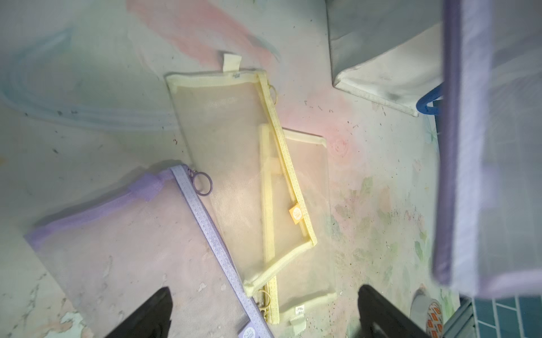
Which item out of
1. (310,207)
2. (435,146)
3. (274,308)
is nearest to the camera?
(274,308)

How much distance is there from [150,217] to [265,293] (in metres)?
0.152

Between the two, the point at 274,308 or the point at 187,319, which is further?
the point at 274,308

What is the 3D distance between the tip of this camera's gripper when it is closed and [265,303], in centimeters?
15.8

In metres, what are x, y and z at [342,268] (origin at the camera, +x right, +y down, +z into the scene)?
(0.122, 0.129, 0.299)

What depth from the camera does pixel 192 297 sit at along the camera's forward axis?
188 millimetres

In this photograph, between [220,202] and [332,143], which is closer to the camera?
[220,202]

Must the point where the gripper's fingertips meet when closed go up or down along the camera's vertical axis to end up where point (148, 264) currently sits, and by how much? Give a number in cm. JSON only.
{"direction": "down", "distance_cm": 2.0}

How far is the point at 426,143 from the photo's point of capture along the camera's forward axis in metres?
0.503

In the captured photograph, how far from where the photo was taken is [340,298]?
11.47 inches

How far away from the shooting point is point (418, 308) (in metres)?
0.387

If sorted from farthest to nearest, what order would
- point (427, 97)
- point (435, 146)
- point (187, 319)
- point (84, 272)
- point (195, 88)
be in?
point (435, 146)
point (427, 97)
point (195, 88)
point (187, 319)
point (84, 272)

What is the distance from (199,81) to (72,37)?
0.336 ft

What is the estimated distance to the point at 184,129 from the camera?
0.645ft

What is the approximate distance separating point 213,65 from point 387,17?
0.259 metres

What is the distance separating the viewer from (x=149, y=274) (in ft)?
0.565

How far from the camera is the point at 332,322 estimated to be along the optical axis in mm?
279

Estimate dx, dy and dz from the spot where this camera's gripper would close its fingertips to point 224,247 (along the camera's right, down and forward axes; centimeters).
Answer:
(-4.4, 1.8, 11.3)

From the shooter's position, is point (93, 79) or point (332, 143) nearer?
point (93, 79)

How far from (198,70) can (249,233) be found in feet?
0.597

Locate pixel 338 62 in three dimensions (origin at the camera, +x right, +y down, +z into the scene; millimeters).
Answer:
(124, -188, 320)

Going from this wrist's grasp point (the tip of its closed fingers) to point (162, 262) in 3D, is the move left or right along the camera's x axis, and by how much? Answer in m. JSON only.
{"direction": "left", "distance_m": 0.096}

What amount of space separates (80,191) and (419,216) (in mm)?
602

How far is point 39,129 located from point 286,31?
0.299 metres

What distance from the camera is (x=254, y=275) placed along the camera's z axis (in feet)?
0.731

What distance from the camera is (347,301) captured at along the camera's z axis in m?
0.299

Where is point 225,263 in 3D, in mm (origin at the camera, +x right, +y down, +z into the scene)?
(-43, 83, 206)
